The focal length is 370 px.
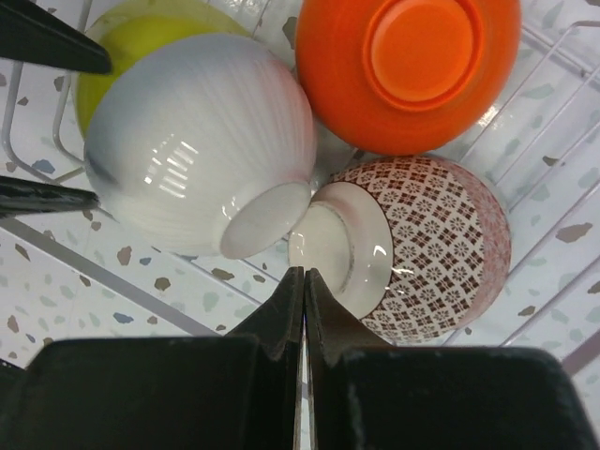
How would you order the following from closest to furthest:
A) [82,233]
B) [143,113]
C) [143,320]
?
1. [143,113]
2. [82,233]
3. [143,320]

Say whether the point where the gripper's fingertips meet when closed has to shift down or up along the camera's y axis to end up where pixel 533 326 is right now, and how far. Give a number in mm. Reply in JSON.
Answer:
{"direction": "down", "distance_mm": 57}

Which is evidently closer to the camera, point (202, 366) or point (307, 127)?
point (202, 366)

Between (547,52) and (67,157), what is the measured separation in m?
0.338

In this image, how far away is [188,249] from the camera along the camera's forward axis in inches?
6.76

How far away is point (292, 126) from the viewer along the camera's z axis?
0.169 m

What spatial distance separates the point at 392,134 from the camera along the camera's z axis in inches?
7.13

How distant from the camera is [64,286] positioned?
33.6 centimetres

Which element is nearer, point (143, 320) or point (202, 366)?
point (202, 366)

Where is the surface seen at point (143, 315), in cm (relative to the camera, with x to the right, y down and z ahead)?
(-14.9, 7.7, 33.5)

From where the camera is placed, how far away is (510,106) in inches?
9.05

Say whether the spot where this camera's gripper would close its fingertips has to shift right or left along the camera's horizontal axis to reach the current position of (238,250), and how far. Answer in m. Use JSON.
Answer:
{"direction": "left", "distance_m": 0.032}

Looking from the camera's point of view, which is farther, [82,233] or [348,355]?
[82,233]

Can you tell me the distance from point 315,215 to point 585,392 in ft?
0.934

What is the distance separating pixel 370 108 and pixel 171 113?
87mm

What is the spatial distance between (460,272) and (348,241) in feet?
0.186

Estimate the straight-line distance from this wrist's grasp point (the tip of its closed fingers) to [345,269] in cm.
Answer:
3.6

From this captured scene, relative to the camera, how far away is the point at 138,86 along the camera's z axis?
0.481ft

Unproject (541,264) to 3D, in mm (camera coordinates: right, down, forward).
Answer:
(169, 25, 264)

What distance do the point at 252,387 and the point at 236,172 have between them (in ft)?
0.414

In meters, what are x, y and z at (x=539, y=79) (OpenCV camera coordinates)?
(0.142, -0.092, 0.222)

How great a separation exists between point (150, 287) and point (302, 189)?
8.24 inches

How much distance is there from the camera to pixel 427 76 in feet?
0.502

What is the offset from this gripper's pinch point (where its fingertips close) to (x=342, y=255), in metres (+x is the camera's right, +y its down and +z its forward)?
(0.019, -0.006, 0.031)

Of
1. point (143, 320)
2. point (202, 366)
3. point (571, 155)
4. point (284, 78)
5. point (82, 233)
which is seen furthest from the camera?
point (143, 320)

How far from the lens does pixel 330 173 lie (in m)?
0.263

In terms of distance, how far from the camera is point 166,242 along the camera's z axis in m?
0.166
